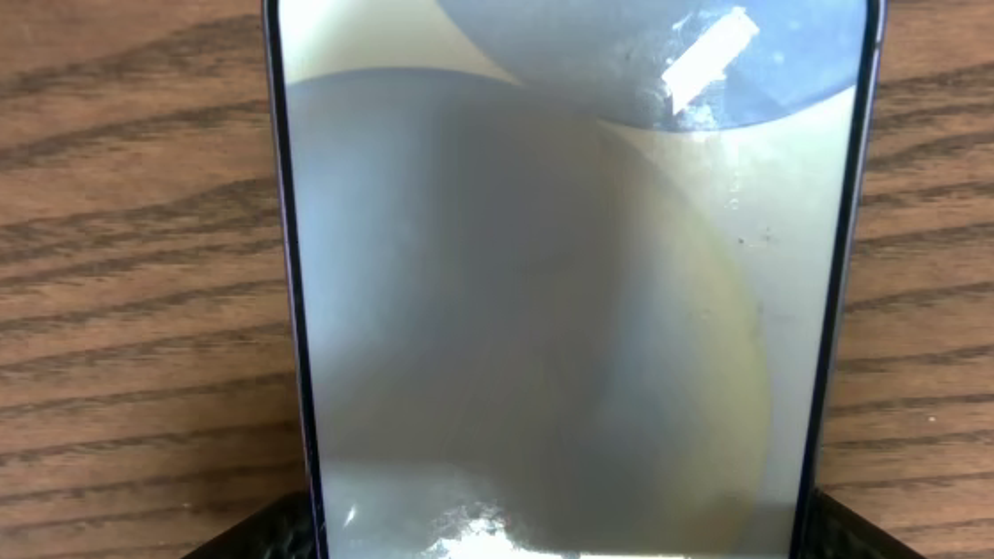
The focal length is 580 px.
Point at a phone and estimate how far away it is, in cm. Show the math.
Position in the image: (572, 162)
Edge pixels: (293, 319), (836, 319)
Span in pixels = 836 − 293 = 543 px
Physical span ≈ 8.1 cm
Distance from the camera = focal length × physical span / span in pixels = 580 × 8.1 / 543 = 8.7 cm
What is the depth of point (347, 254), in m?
0.082
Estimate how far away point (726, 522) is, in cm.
9.2
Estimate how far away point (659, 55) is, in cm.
7.6
